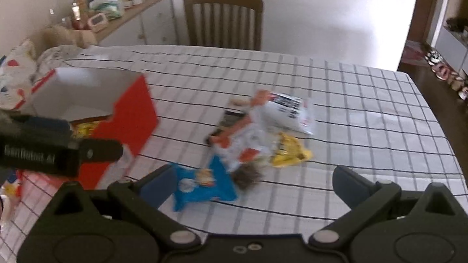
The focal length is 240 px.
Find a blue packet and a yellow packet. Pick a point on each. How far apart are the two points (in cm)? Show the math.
Blue packet: pixel (205, 181), depth ~ 28.5 cm
Yellow packet: pixel (289, 149), depth ~ 33.9 cm
Gap in the image plane ~ 11.5 cm
Depth gap = 33.9 - 28.5 = 5.4 cm
Straight-line distance = sqrt(gap in the image plane**2 + depth gap**2) = sqrt(11.5**2 + 5.4**2) = 12.7 cm
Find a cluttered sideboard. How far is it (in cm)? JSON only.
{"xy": [132, 12], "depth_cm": 86.7}
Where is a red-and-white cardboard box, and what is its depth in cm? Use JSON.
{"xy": [130, 117], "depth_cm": 32.7}
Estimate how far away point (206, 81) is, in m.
0.51
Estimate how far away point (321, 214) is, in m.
0.29
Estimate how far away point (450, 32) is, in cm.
186.8
